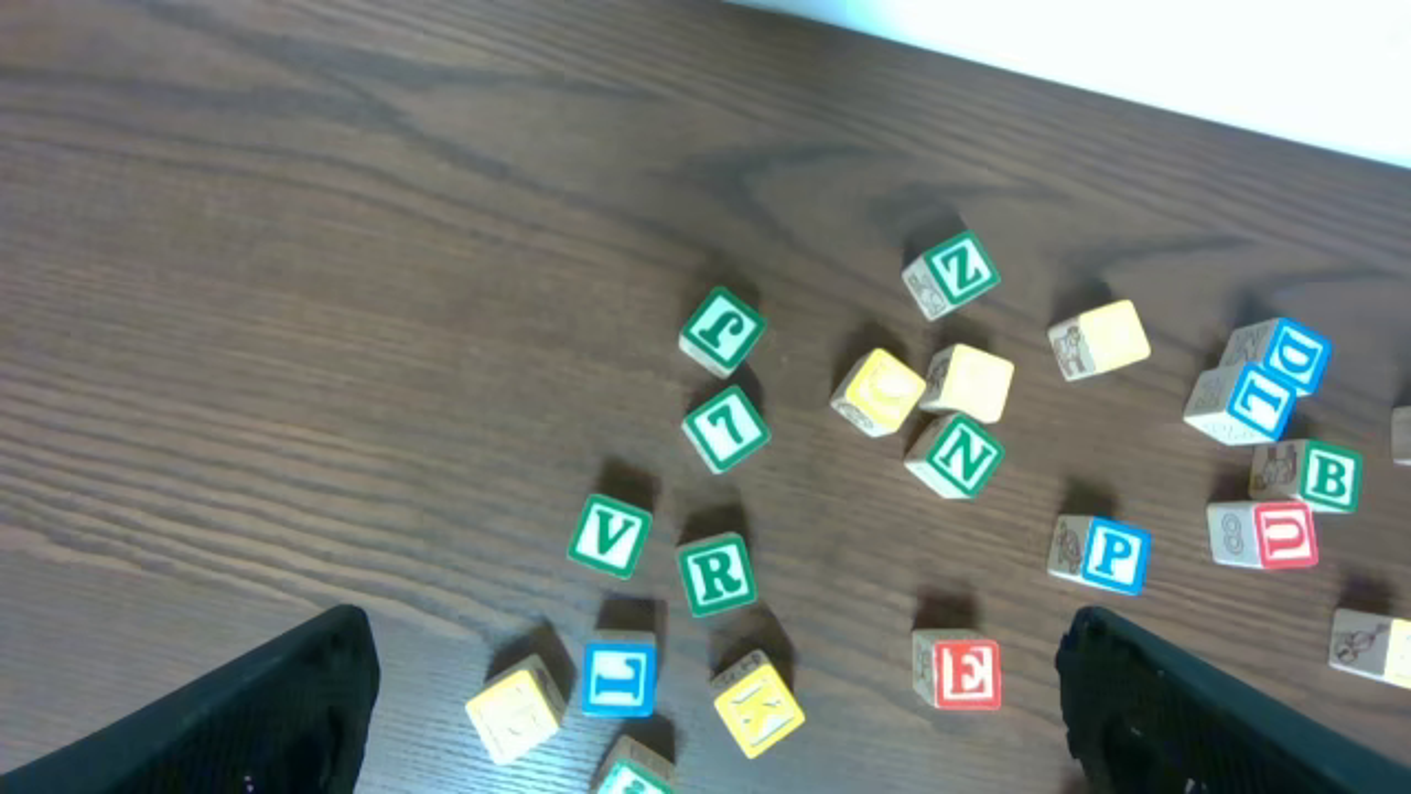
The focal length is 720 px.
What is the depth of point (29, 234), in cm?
34.8
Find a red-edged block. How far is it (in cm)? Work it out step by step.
Location: (1286, 532)
Opposite edges: (1286, 503), (1286, 567)
Size in pixels = 567 - 503 = 64 px
Physical size ~ 3.0 cm
Depth = focal length * physical size / size in pixels = 720 * 3.0 / 64 = 33.8 cm
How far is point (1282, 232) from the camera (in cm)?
39.8
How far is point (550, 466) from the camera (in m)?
0.350
